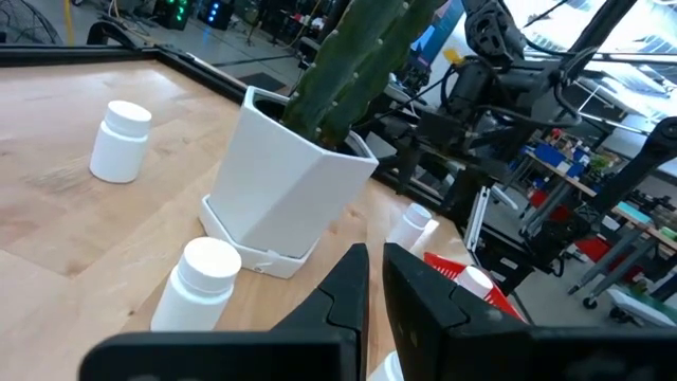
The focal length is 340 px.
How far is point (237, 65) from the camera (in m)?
3.611
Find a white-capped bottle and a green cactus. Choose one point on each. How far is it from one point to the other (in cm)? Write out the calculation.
White-capped bottle: at (198, 289), depth ≈ 20.4 cm
Green cactus: at (351, 41), depth ≈ 27.2 cm
Offset in the image plane ≈ 20.2 cm
Depth offset = 27.2 - 20.4 = 6.8 cm
Straight-line distance = √(offset in the image plane² + depth offset²) = √(20.2² + 6.8²) = 21.3 cm
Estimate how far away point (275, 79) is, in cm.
370.6
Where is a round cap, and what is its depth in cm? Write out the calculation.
Location: (209, 264)
Opposite edges: (183, 254), (235, 274)
Apparent size = √((235 - 183)² + (274 - 254)²) = 56 px
Real size ≈ 3.3 cm
Distance = focal length × real size / apparent size = 340 × 3.3 / 56 = 20.0 cm
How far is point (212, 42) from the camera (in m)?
3.873
